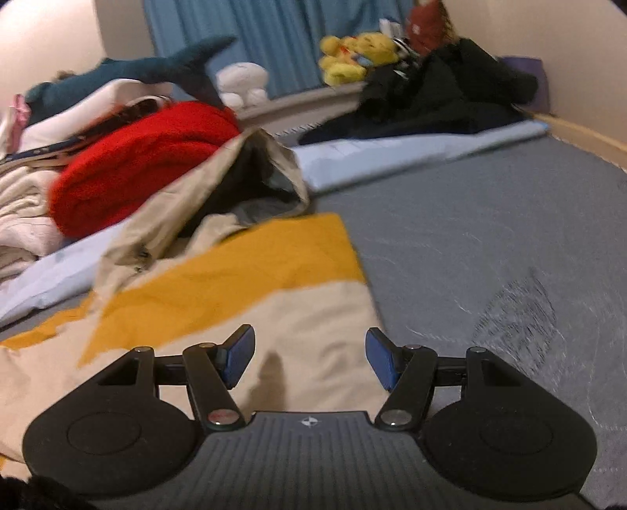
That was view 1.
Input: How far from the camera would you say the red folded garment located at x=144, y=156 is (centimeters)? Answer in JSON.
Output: {"answer_cm": 54.3}
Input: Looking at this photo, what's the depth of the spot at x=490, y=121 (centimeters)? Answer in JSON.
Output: {"answer_cm": 52.4}
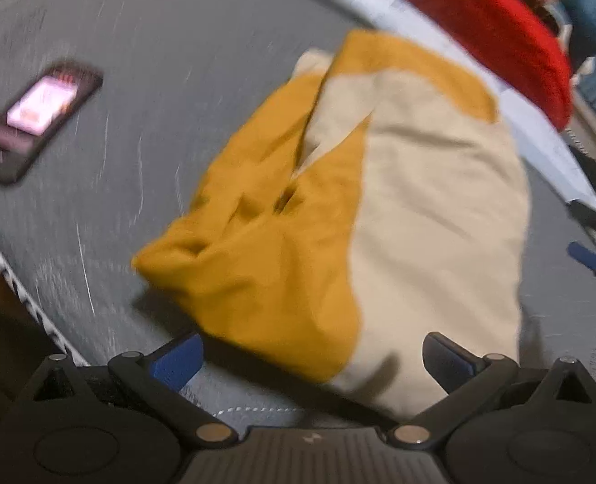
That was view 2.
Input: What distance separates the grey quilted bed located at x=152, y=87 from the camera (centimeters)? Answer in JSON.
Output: {"answer_cm": 32.3}
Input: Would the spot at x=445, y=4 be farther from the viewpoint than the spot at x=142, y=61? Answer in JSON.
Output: {"answer": true}
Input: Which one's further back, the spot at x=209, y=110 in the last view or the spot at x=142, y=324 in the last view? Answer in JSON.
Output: {"answer": "spot at x=209, y=110 in the last view"}
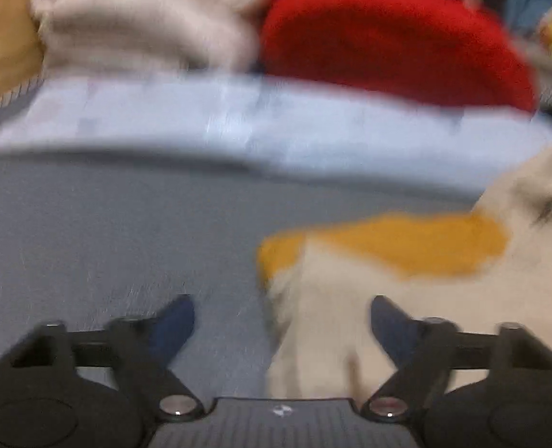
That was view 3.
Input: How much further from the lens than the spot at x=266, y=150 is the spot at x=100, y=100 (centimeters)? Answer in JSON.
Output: {"answer_cm": 10.2}
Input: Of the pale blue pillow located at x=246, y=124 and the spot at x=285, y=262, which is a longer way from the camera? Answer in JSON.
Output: {"answer": "pale blue pillow located at x=246, y=124"}
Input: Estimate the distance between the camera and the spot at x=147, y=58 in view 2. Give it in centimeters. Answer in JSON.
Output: {"answer_cm": 33.8}
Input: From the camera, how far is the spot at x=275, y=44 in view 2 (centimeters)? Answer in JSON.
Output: {"answer_cm": 43.2}
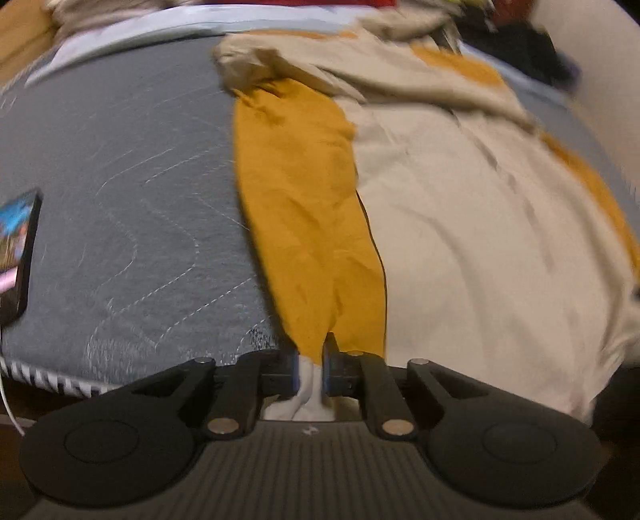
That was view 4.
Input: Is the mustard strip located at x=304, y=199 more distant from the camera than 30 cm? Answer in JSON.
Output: {"answer": false}
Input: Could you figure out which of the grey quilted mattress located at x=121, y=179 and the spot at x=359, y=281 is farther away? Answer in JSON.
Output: {"answer": "grey quilted mattress located at x=121, y=179"}
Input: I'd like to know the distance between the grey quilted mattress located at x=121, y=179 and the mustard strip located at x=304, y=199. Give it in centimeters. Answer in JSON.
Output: {"answer_cm": 20.6}
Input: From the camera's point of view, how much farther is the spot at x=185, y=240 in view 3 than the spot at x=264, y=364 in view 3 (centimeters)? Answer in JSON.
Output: {"answer_cm": 9.9}
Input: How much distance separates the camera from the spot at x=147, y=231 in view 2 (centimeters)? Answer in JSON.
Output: {"answer_cm": 25.8}
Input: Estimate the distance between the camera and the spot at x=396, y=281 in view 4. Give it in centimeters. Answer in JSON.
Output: {"answer_cm": 18.8}
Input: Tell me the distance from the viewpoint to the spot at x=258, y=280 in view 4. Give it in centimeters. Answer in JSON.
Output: {"answer_cm": 21.2}
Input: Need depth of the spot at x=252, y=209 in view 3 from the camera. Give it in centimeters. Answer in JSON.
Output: {"answer_cm": 41.1}
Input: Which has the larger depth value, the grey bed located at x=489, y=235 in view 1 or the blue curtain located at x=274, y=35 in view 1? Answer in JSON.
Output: {"answer": "blue curtain"}
